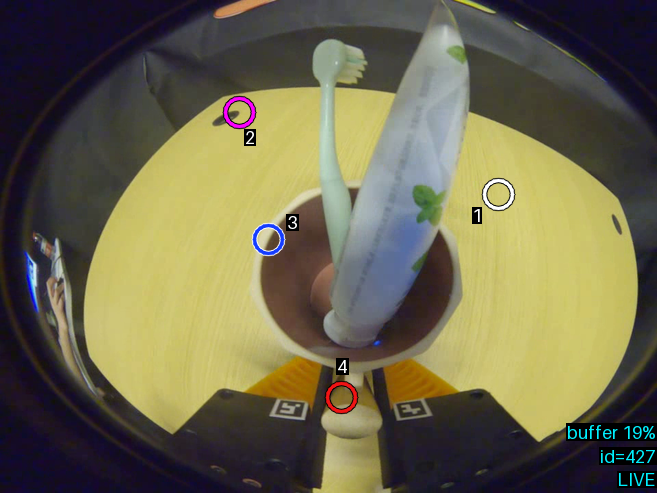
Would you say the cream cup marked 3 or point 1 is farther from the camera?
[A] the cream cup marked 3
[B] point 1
[B]
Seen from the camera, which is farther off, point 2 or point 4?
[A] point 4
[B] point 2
[B]
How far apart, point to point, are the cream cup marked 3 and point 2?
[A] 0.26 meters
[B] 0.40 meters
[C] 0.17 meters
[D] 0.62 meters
[B]
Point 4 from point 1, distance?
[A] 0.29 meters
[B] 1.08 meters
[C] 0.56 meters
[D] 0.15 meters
[A]
